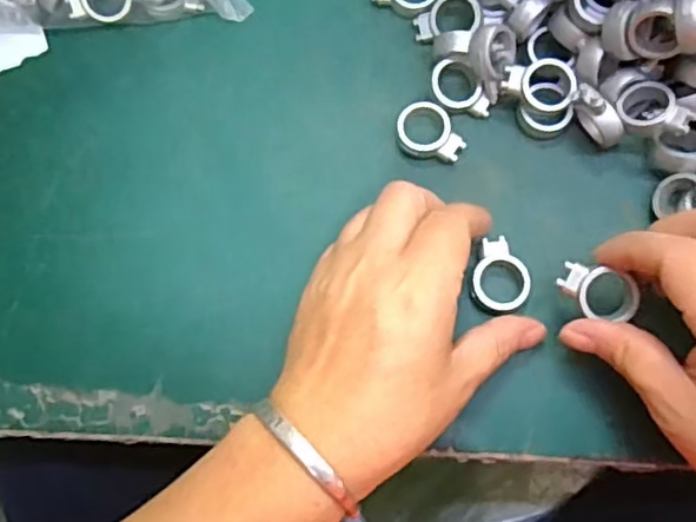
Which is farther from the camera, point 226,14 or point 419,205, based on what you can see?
point 226,14

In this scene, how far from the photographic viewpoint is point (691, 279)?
0.247 metres

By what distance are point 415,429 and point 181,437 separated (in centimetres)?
11.4

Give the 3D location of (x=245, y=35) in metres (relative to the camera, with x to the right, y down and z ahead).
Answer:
(-0.052, -0.115, 0.353)

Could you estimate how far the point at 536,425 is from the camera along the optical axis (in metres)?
0.308

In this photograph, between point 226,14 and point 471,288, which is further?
point 226,14

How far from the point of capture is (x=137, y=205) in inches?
13.24

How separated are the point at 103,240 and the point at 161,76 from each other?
0.088 metres

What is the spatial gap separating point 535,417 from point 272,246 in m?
0.140

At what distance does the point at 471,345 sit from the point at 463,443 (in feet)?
0.162

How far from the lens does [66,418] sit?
31.7cm

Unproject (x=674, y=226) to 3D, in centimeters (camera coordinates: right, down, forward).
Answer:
(12.9, -1.4, 27.2)

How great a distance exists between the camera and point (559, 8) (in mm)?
332

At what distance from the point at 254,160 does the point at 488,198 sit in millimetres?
113

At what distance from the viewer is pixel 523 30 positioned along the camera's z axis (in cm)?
33.0

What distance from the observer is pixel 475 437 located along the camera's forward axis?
0.308m

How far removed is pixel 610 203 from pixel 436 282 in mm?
116

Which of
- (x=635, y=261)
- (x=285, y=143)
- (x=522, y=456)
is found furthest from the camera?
(x=285, y=143)

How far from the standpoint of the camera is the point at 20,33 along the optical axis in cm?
35.0

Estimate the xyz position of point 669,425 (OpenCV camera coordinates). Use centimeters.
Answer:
(12.0, 6.1, 26.2)

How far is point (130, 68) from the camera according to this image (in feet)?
1.151

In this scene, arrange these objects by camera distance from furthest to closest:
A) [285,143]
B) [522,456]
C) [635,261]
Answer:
[285,143]
[522,456]
[635,261]

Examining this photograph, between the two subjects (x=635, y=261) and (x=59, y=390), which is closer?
(x=635, y=261)
